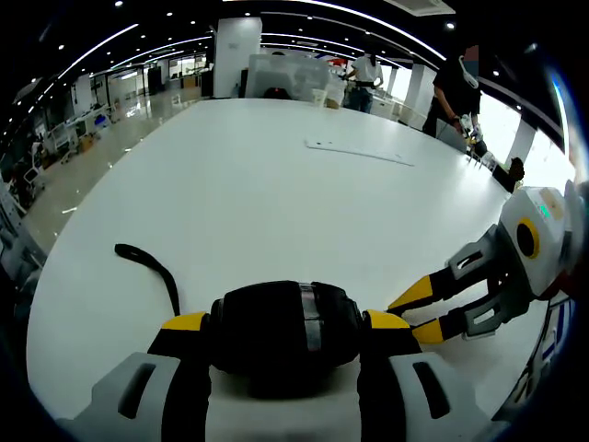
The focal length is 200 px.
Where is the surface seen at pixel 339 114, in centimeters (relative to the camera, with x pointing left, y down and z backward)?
(-22.3, -50.3, -76.7)

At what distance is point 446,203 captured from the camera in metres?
0.350

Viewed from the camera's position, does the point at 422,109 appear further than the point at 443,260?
Yes

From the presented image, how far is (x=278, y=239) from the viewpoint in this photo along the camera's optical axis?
0.222 metres

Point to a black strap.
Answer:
(152,264)

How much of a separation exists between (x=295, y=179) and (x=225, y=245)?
167 millimetres

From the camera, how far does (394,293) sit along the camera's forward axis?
0.603 feet

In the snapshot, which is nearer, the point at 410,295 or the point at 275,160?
the point at 410,295

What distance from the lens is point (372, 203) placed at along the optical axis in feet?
0.970

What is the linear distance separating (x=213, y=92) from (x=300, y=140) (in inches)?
195.48

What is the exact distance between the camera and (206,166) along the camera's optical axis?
32.2 cm

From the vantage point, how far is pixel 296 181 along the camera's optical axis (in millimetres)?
309

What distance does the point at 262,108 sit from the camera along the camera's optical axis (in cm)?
68.4

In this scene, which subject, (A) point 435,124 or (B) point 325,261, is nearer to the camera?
(B) point 325,261

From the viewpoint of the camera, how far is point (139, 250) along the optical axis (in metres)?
0.171

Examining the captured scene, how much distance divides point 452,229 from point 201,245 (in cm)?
42.2

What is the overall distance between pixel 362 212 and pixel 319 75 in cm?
99.2

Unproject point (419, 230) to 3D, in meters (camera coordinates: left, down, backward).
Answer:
(-0.207, 0.010, -0.263)
